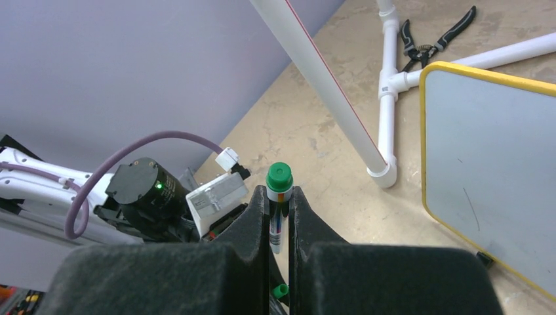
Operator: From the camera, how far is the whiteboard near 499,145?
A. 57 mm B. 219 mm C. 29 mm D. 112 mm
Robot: B
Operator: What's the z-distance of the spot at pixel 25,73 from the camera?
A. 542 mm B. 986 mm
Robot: A
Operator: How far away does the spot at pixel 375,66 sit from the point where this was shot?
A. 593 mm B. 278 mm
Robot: A
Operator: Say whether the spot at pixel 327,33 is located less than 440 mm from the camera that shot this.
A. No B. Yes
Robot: A
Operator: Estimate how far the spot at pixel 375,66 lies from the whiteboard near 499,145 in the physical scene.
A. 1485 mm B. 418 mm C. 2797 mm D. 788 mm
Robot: B
